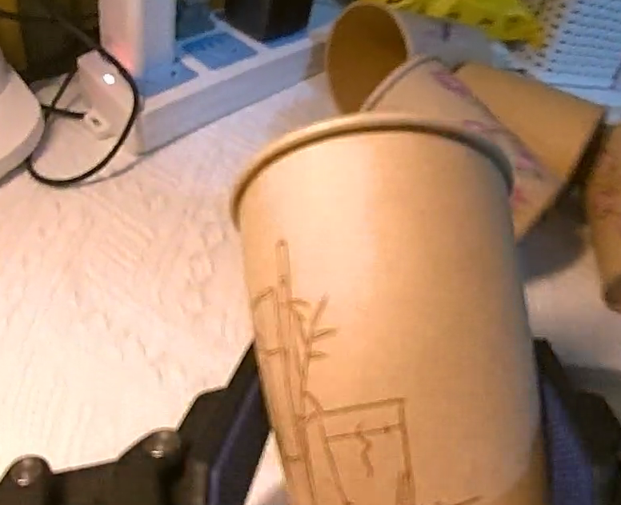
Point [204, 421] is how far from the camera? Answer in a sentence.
Seen from the camera, point [204, 421] lies at a depth of 8.9 centimeters.
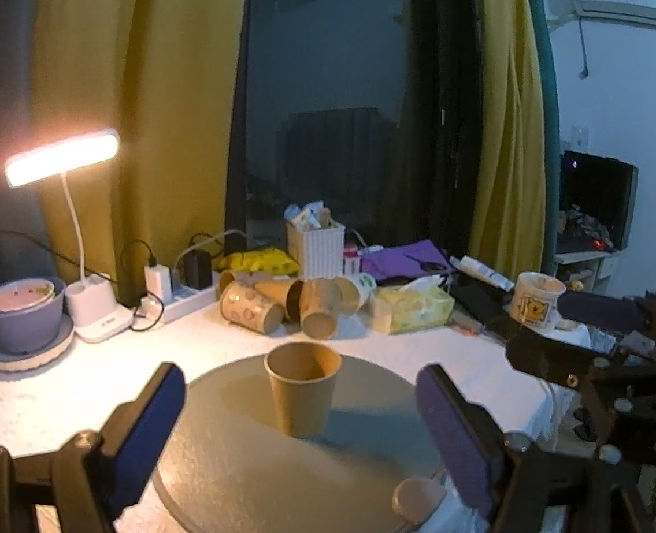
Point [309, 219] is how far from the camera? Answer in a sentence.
Seen from the camera, point [309, 219] lies at a depth of 72.9 centimeters.
